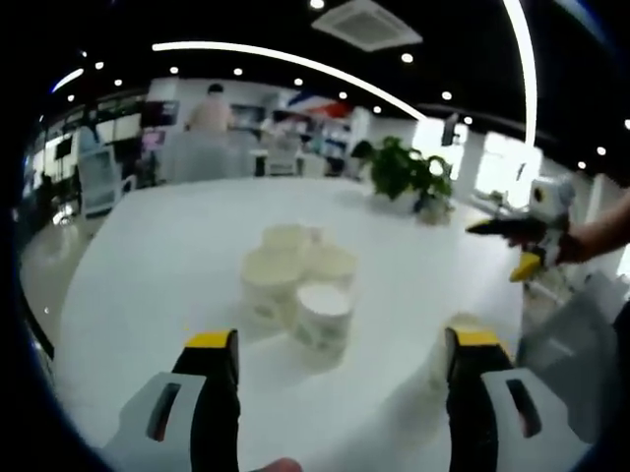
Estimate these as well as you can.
Question: How wide must the gripper open to fit around the white paper cup @ (320, 331)? A rough figure will do. Reply in plain English.
Answer: Around 5 centimeters across.

